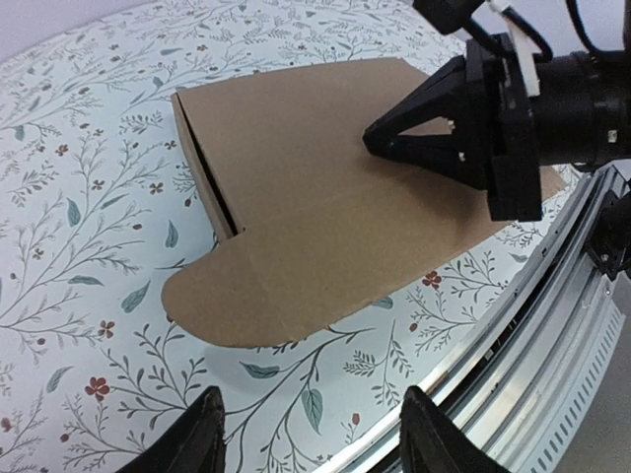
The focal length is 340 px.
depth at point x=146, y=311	22.9 centimetres.
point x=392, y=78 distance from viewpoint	29.7 centimetres.
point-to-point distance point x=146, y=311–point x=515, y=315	32.6 centimetres.
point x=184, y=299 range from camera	15.2 centimetres.
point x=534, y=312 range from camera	28.3 centimetres.
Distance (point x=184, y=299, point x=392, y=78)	27.1 centimetres.
